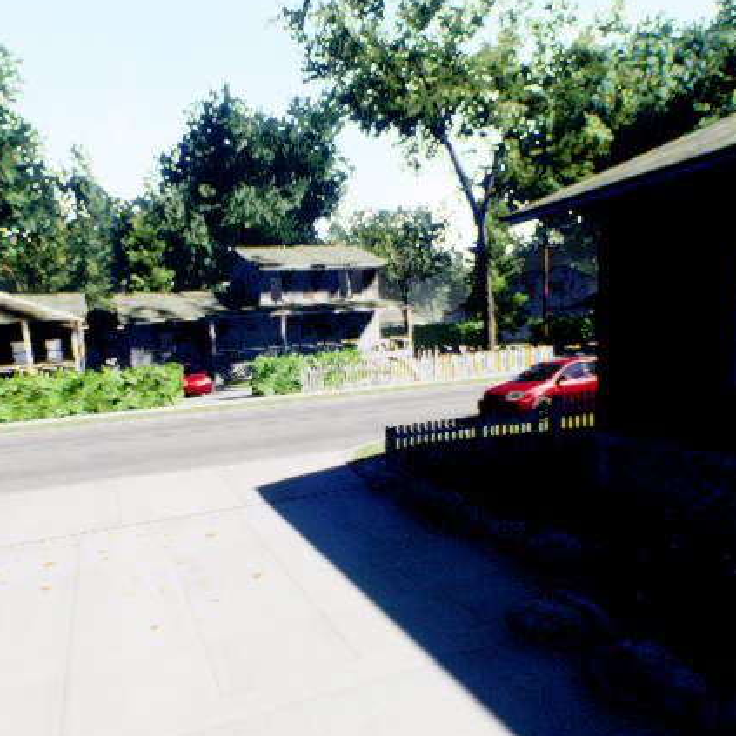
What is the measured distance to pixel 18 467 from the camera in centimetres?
1306

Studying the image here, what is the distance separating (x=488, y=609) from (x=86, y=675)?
3963 millimetres

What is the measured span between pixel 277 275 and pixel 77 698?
41.1m

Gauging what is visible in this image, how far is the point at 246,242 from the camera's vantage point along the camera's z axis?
62070 mm

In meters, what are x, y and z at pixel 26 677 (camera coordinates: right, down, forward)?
(-3.10, 2.81, 4.48)

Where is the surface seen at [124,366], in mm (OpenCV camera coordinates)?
(-24608, -142, 53672)

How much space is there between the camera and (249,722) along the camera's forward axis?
13.0 feet

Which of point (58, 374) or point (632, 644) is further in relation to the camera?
point (58, 374)

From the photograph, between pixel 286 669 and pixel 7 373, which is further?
pixel 7 373

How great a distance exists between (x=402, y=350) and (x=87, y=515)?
35372mm

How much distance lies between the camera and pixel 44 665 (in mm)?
4673

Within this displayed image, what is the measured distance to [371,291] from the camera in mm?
47526

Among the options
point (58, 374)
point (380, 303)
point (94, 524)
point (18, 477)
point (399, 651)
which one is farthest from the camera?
point (380, 303)

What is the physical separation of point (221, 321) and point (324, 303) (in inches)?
321

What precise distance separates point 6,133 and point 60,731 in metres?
62.2

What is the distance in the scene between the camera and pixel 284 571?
22.0 feet

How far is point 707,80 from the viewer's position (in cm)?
6852

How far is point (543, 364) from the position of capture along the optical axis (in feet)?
56.8

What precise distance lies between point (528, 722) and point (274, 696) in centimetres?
196

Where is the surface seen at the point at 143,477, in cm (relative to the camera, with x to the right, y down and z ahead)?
(-492, 240, 1149)

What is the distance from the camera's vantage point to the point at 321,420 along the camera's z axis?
18.5 meters

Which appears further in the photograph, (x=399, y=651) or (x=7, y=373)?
(x=7, y=373)

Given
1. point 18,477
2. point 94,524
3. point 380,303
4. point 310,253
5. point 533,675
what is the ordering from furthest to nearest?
point 310,253 → point 380,303 → point 18,477 → point 94,524 → point 533,675
